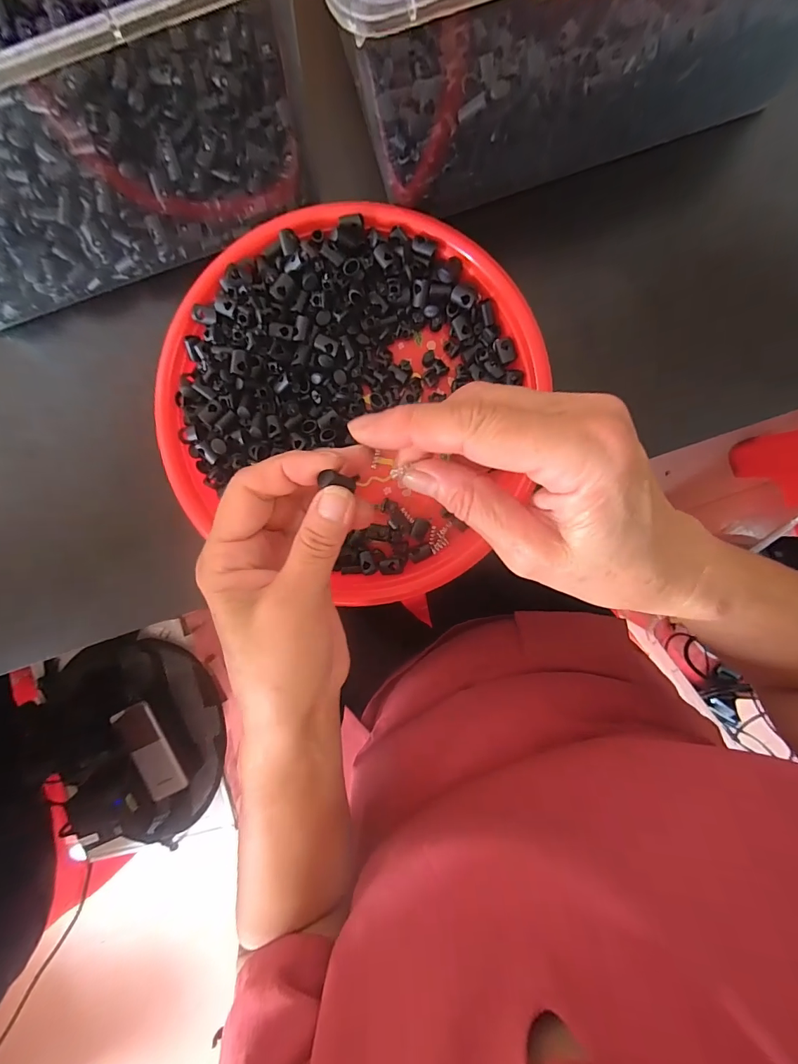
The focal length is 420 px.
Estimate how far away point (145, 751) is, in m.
0.553
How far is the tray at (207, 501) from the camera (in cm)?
27.0
